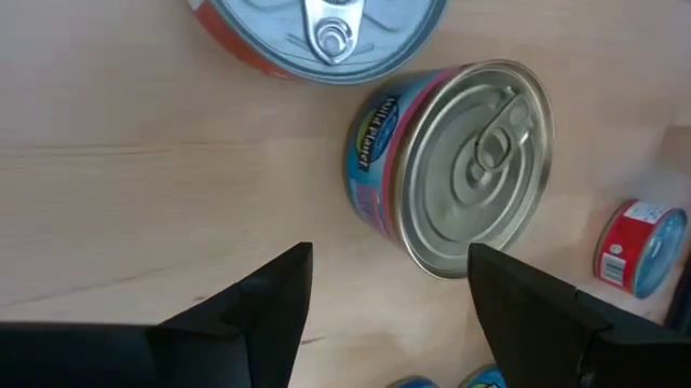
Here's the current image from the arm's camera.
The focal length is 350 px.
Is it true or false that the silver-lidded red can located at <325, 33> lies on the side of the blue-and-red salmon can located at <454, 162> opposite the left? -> False
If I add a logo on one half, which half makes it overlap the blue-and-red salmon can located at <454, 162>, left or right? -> Right
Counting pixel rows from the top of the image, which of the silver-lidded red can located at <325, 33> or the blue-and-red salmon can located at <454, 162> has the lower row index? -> The silver-lidded red can
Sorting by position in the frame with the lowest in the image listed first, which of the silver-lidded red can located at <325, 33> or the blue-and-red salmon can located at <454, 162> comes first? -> The blue-and-red salmon can
